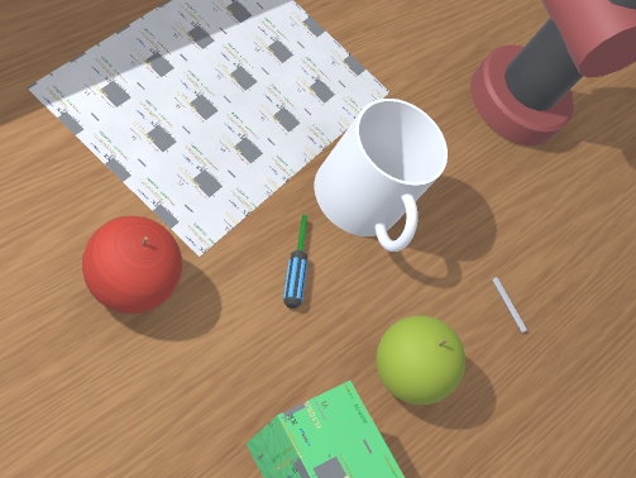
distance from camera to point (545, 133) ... 1.04 m
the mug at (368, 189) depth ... 0.86 m
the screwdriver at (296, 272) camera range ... 0.86 m
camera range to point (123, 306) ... 0.76 m
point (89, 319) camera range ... 0.78 m
